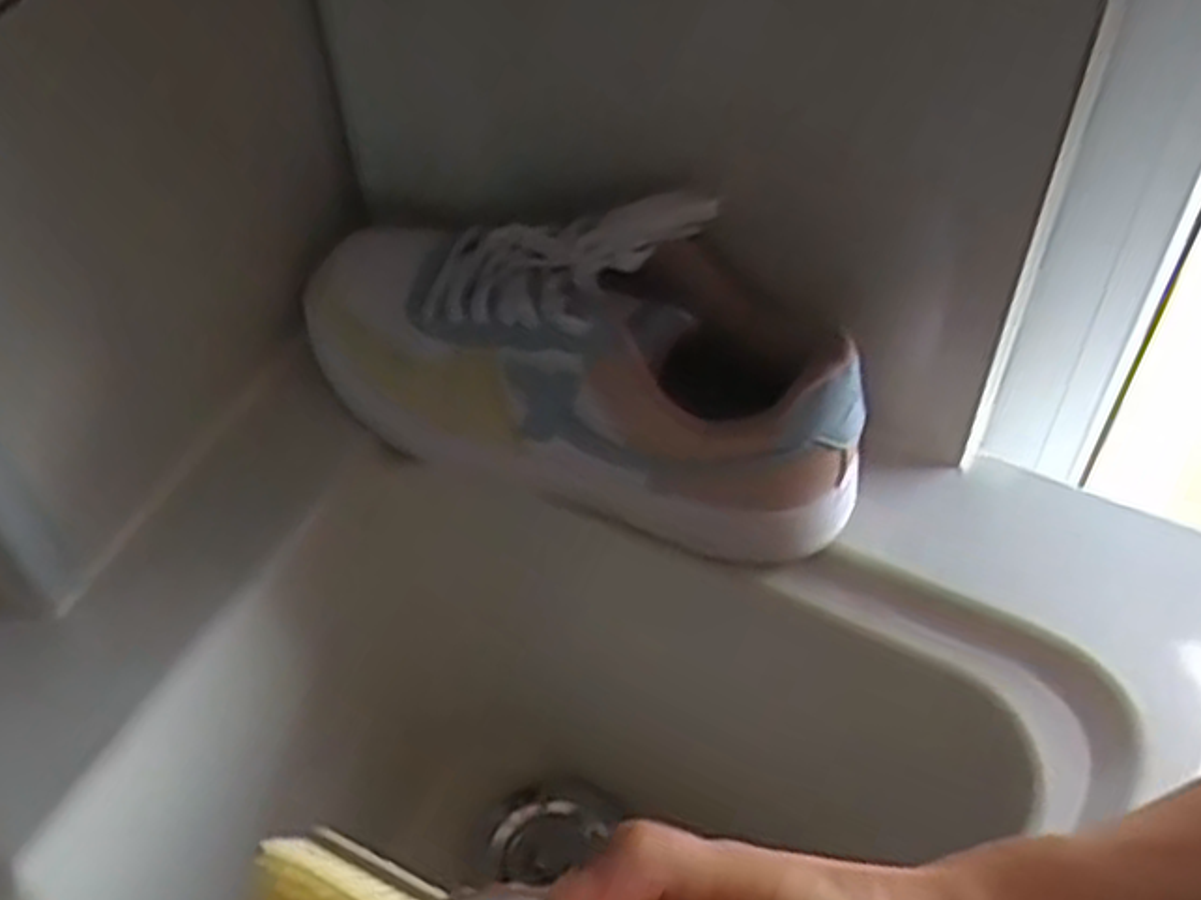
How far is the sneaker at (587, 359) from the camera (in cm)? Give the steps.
Edge pixels: (315, 270), (861, 457)
True size across the line of sight ≈ 23.3 cm
Size in the image = √((861 − 315)² + (457 − 270)²) = 577 px
Focal length ≈ 1320 px
Distance = focal length × true size ÷ size in the image = 1320 × 23.3 ÷ 577 = 53.3 cm
